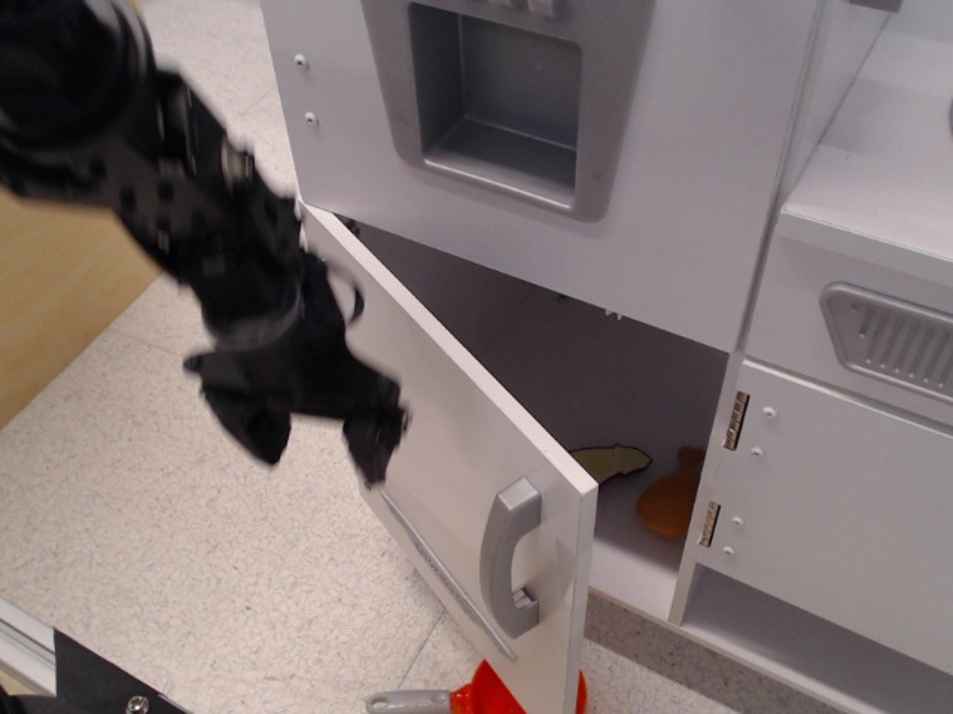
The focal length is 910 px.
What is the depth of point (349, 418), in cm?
39.6
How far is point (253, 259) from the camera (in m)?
0.327
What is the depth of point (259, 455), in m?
0.440
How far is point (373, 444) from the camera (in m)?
0.394
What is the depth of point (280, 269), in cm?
34.0
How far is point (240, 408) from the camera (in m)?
0.410
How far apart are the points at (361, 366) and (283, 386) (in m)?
0.034
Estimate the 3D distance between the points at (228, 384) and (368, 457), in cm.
7.2
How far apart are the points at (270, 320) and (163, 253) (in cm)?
4.7
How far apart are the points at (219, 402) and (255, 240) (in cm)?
10.7
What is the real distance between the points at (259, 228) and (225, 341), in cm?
5.7
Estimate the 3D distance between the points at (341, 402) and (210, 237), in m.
0.100
